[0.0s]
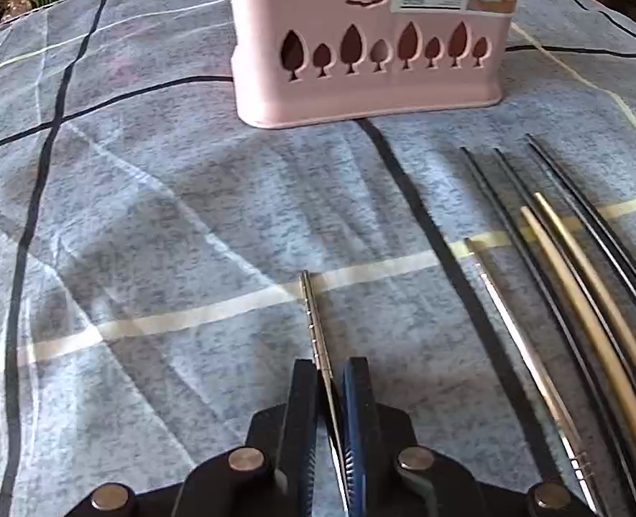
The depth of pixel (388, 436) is 88 mm.
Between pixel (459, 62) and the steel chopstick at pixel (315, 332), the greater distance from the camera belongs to pixel (459, 62).
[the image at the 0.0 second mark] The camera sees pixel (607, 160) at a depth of 189 mm.
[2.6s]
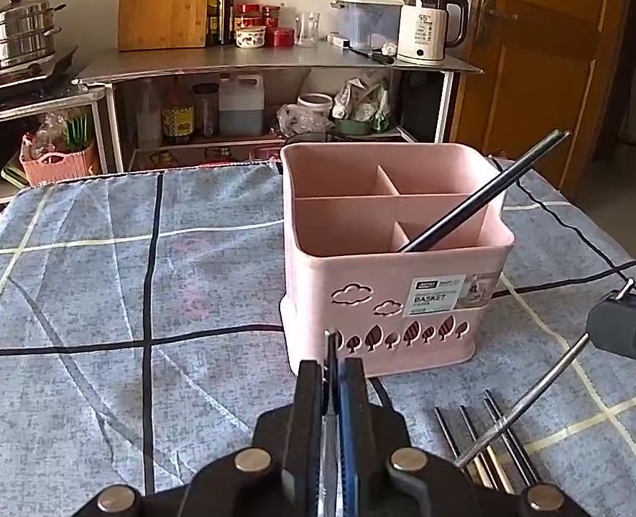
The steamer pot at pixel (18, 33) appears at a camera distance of 915 mm.
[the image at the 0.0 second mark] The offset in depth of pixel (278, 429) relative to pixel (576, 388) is -27 mm.
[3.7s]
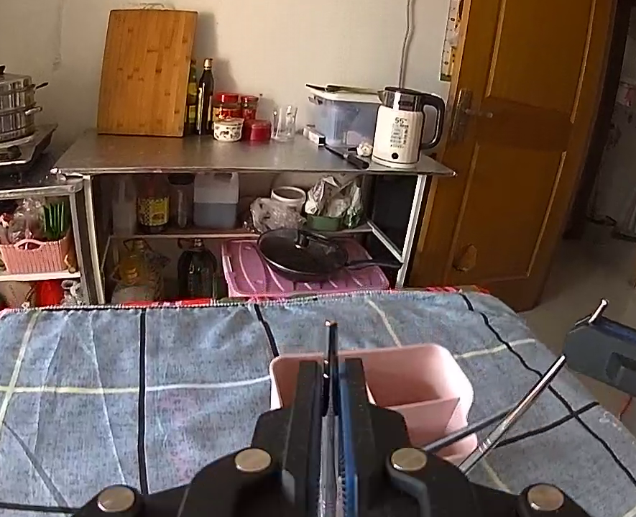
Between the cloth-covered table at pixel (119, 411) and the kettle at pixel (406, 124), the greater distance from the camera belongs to the kettle.
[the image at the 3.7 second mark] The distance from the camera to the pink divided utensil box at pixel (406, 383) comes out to 358 mm.
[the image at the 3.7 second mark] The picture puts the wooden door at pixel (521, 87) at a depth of 1411 mm.
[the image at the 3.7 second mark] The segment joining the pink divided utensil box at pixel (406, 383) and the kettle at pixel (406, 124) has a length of 1034 mm.
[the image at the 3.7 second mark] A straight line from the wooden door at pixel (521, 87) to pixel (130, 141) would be 1364 mm long.
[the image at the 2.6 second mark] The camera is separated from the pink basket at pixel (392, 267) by 256 mm.
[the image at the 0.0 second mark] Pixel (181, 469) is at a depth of 108 mm.
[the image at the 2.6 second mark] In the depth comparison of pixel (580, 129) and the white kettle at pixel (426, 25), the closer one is the white kettle at pixel (426, 25).
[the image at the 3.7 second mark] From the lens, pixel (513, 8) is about 1247 mm away.
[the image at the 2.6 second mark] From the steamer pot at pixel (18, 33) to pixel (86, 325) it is 1121 mm.
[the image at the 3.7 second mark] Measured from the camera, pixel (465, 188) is 1545 mm away.
